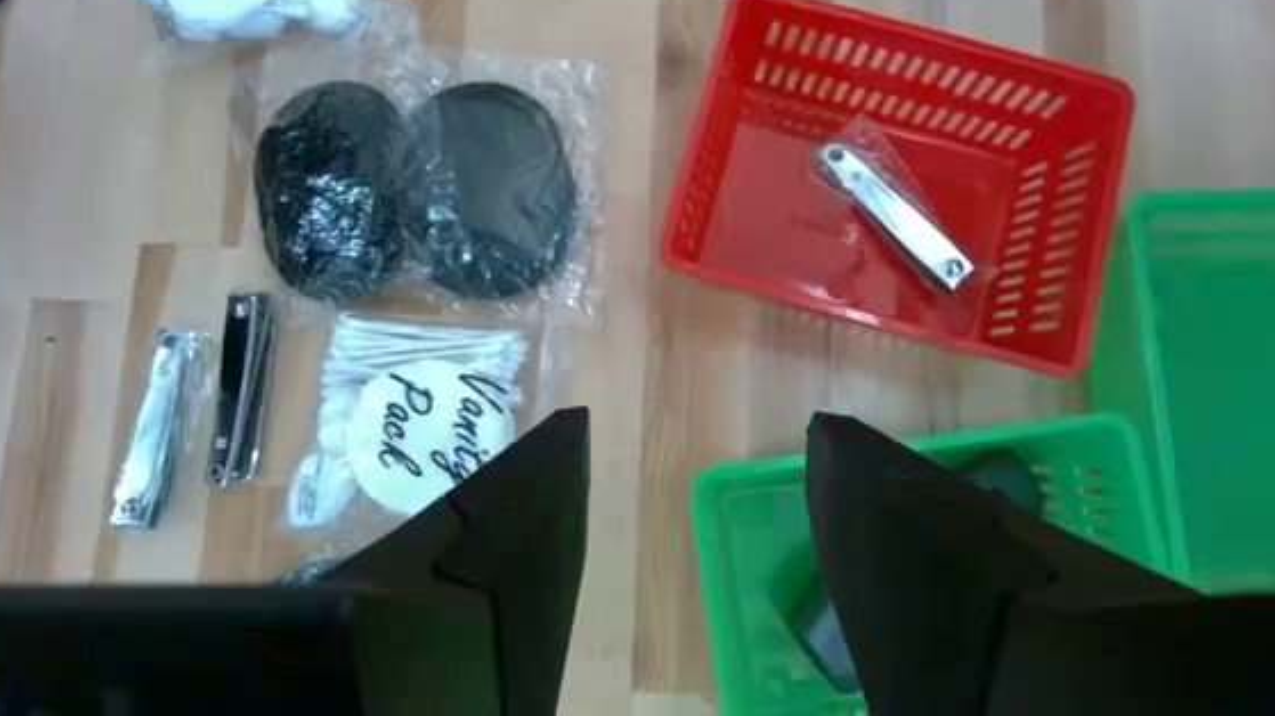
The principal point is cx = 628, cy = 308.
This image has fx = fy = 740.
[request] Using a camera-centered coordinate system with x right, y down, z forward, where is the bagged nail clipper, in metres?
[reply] (0.111, -0.039, 0.307)
